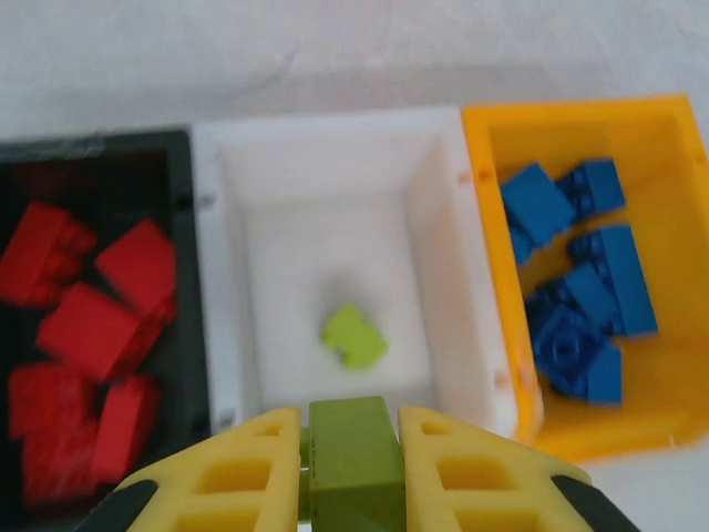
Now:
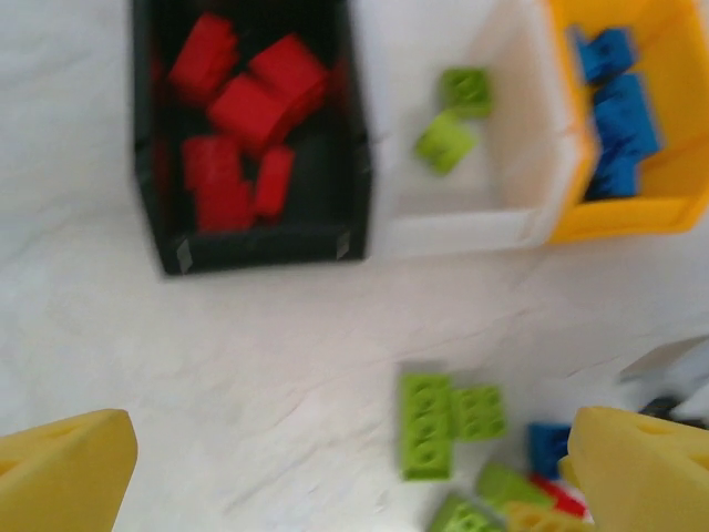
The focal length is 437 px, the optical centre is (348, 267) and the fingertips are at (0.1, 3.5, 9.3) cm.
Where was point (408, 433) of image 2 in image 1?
out of view
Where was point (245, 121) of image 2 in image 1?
[81, 351]
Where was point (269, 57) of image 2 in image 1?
[117, 255]
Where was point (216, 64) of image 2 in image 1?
[50, 267]
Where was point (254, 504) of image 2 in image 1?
out of view
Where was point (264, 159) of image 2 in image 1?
[108, 398]
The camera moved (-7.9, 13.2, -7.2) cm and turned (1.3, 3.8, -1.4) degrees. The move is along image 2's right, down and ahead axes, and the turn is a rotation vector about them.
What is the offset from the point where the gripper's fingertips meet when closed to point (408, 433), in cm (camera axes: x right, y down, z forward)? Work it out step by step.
Same point in image 1: out of view, so can't triangulate
Depth: about 26.9 cm
Right of the camera = (x - centre x) * depth / focal length = (408 - 348) * 26.9 / 437 = 3.7 cm
Down from the camera = (y - centre y) * depth / focal length = (433 - 267) * 26.9 / 437 = 10.2 cm
Offset = (right, down, depth) - fingertips = (3.7, 10.2, 26.9) - (0.1, 3.5, 9.3) = (3.6, 6.7, 17.6) cm
Would closing now pinch that exact spot? no
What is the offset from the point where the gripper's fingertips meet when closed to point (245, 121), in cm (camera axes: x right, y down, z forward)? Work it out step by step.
Same point in image 1: (81, 351)
Lens distortion: small
Corrected for the turn = (81, 351) rotated by (-1.3, -3.8, 1.4) degrees = (36, 358)
Shift in y = 358 - 121 = 237 px
Pixels from centre = 358 - 267 = 91 px
Depth = (focal length * move down - pixels from centre * move ahead) / shift = (437 * 13.2 - 91 * (-7.2)) / 237 = (5768.4 - (-655.2)) / 237 = 6423.6 / 237 = 27.1 cm
Right of the camera = (x - centre x) * depth / focal length = (245 - 348) * 27.1 / 437 = -6.4 cm
Down from the camera = (y - centre y) * depth / focal length = (121 - 267) * 27.1 / 437 = -9.1 cm
Offset = (right, down, depth) - fingertips = (-6.4, -9.1, 27.1) - (0.1, 3.5, 9.3) = (-6.5, -12.6, 17.8) cm
Would closing now pinch that exact spot? no
